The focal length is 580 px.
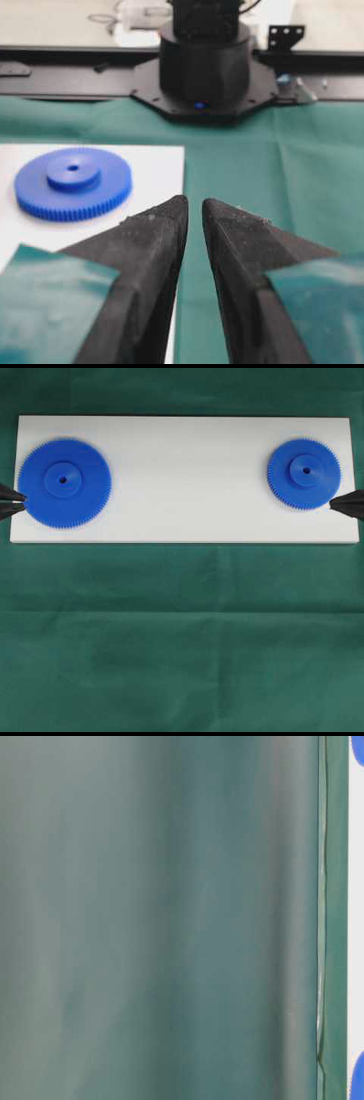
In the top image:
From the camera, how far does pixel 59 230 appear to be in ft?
1.873

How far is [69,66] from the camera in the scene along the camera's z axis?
0.942m

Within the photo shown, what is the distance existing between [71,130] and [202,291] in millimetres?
336

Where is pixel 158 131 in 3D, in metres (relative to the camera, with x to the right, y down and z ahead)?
(-0.030, -0.065, 0.744)

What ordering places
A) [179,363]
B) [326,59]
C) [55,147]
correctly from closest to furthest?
[179,363]
[55,147]
[326,59]

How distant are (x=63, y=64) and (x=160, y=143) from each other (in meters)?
0.314

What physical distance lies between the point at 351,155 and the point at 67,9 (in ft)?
8.805

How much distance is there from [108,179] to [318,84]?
41.9 centimetres

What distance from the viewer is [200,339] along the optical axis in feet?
1.497

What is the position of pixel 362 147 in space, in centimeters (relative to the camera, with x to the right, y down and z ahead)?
(22.3, -4.2, 71.7)

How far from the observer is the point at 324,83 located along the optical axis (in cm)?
89.0

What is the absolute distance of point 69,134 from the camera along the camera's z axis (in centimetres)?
74.2

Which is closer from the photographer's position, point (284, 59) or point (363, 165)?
point (363, 165)

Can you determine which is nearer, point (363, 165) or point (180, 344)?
point (180, 344)

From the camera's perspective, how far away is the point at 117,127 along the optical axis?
0.750 metres

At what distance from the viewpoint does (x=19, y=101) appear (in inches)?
31.51

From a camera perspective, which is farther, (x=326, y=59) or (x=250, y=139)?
(x=326, y=59)

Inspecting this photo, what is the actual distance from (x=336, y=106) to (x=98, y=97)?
331 mm

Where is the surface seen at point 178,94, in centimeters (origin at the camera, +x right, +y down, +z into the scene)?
(-0.4, -11.9, 79.2)

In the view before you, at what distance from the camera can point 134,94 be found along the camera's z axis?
80.6cm

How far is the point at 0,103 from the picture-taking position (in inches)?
31.30

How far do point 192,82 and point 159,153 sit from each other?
131 mm

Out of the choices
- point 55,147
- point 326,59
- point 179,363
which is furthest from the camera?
point 326,59
